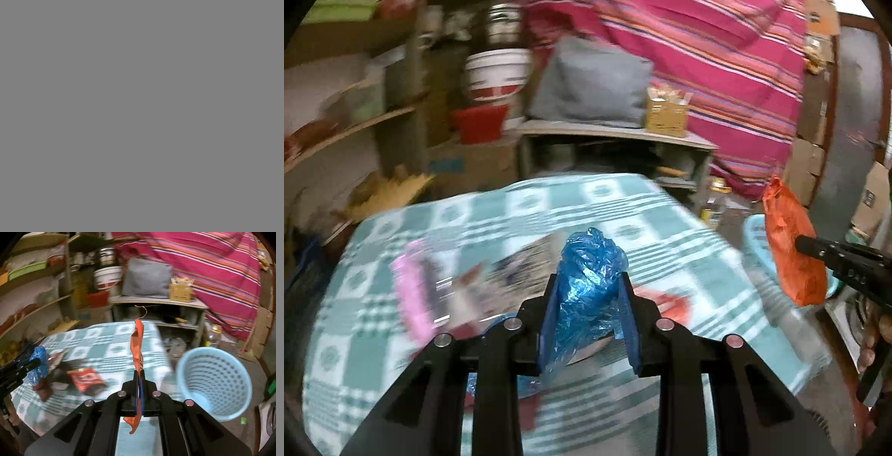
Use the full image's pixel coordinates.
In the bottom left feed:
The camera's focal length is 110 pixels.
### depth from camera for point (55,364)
The camera is separated from point (55,364) by 22.1cm.

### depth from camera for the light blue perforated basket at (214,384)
The camera is separated from the light blue perforated basket at (214,384) by 33.1cm.

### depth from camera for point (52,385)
The camera is separated from point (52,385) by 23.9cm.

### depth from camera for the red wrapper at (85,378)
The camera is separated from the red wrapper at (85,378) by 24.3cm.

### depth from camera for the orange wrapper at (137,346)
The camera is separated from the orange wrapper at (137,346) by 13.6cm.

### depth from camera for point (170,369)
The camera is separated from point (170,369) by 27.6cm.

